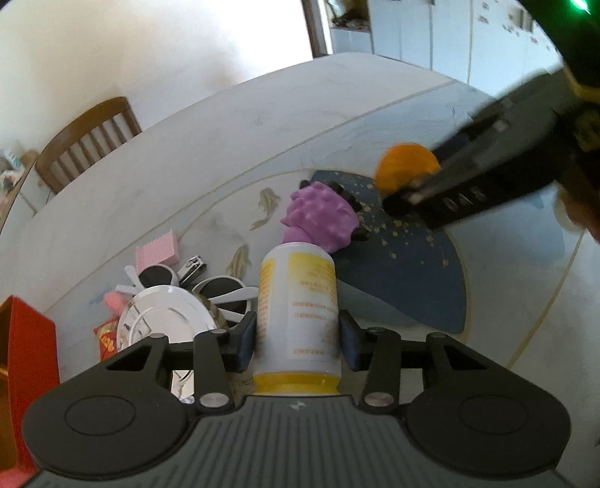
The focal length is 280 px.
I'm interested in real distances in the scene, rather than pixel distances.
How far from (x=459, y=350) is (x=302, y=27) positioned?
4.593 feet

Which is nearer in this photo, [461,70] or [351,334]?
[351,334]

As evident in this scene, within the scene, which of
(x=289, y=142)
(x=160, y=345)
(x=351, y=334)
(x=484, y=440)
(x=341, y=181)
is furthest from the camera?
(x=289, y=142)

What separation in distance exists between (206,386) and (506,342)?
17.7 centimetres

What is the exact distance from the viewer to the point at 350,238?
7.17 inches

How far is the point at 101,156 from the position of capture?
33.36 inches

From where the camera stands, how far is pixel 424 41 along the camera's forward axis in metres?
1.535

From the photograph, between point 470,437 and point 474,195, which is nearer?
point 470,437

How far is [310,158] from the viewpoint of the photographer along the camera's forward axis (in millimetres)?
277

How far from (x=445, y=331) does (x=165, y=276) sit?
204 millimetres

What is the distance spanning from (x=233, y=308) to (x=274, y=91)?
37.6 cm

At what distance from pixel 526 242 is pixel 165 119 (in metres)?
0.556

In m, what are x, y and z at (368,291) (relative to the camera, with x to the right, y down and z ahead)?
(0.047, 0.028, 0.180)

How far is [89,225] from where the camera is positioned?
0.980 feet

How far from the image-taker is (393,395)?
5.7cm

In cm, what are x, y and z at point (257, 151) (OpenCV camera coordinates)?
(-4.5, -11.2, 30.4)

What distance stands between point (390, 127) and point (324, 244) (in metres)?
0.199

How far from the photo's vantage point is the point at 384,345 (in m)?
0.090

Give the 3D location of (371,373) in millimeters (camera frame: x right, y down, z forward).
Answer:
(21, 35, 71)

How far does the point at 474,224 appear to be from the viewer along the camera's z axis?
0.632 ft

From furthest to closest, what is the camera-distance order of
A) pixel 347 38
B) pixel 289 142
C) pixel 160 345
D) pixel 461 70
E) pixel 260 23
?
1. pixel 347 38
2. pixel 461 70
3. pixel 260 23
4. pixel 289 142
5. pixel 160 345

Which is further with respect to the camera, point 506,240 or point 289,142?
point 289,142

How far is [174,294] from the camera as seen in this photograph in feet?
0.491
